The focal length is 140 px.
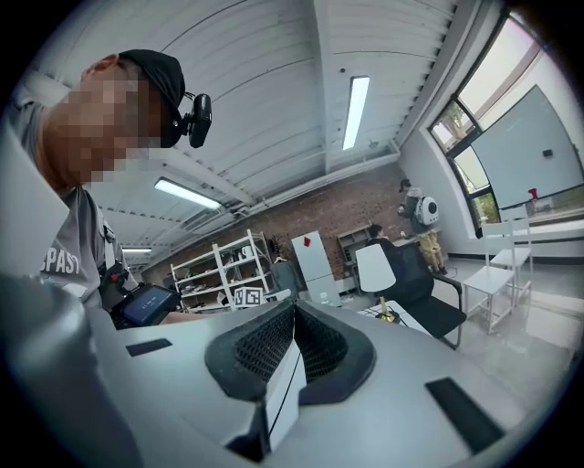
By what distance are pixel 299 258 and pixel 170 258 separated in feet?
17.020

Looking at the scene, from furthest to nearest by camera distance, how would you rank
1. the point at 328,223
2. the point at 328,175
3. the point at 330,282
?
the point at 328,223 → the point at 328,175 → the point at 330,282

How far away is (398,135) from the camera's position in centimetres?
224.1

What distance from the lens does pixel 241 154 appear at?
1872mm

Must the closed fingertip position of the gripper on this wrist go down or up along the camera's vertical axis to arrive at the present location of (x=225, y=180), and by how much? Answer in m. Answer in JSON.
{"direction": "up", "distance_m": 1.062}

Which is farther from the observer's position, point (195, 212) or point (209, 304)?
point (209, 304)

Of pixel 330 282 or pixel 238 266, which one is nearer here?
pixel 330 282

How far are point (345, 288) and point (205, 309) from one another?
3645mm

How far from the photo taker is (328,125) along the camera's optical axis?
5.228 feet

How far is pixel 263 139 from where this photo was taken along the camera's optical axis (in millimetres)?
1740

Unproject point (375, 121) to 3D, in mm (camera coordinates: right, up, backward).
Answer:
(1472, 2014, -1817)

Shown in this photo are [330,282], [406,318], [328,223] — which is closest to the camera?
[406,318]

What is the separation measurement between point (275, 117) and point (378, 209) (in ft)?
9.113

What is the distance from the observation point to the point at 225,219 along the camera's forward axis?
10.784ft

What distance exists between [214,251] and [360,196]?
3646mm

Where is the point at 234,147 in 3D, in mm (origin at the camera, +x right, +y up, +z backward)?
(-837, 1239, -1692)

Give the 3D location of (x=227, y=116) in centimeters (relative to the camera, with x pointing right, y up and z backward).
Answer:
(-74.2, 134.4, -120.0)

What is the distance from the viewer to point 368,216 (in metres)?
2.908

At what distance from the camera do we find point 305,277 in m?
2.521

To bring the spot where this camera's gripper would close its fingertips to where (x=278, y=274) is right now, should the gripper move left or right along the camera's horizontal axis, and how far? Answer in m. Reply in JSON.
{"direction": "left", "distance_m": 0.273}

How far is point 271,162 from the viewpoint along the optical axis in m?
2.309

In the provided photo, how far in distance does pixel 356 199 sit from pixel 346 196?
0.249 meters

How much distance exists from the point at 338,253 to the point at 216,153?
2.985 m

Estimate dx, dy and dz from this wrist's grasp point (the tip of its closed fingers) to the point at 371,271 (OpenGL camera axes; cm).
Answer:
(34.7, -10.4, -42.8)

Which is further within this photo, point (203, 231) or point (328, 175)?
point (203, 231)

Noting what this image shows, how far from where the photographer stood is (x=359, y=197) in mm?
2975

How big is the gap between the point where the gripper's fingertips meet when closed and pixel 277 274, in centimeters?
271.5
